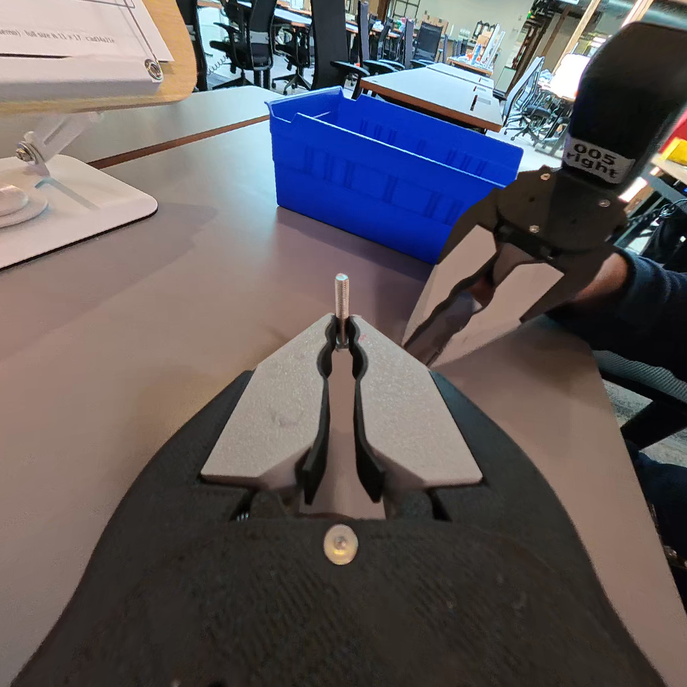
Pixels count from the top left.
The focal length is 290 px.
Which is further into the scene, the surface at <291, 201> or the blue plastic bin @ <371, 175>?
the surface at <291, 201>
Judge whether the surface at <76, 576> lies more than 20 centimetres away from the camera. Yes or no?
no
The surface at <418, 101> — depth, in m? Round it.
1.46 metres
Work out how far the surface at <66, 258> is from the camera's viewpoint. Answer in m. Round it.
0.23 metres
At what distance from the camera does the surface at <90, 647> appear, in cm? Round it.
4 centimetres
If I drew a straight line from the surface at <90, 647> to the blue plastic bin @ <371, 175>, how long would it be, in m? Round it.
0.34 metres
